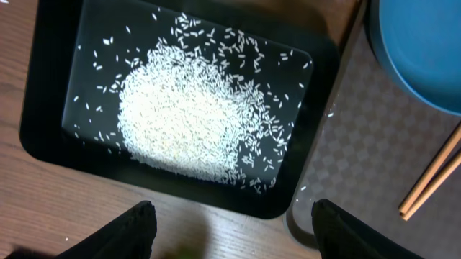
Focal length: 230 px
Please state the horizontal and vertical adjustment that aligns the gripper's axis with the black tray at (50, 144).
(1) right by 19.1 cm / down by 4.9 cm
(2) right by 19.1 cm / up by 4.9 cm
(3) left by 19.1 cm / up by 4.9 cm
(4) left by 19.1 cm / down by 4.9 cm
(4) left by 19.1 cm / down by 4.9 cm
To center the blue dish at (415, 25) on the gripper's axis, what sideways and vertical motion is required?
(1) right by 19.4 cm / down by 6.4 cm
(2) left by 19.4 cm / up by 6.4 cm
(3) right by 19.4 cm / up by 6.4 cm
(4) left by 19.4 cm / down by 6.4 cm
(3) right by 19.4 cm / up by 6.4 cm
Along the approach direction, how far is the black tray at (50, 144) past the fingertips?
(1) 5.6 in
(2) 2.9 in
(1) 5.6 in
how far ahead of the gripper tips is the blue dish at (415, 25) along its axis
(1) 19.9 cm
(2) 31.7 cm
(1) 19.9 cm
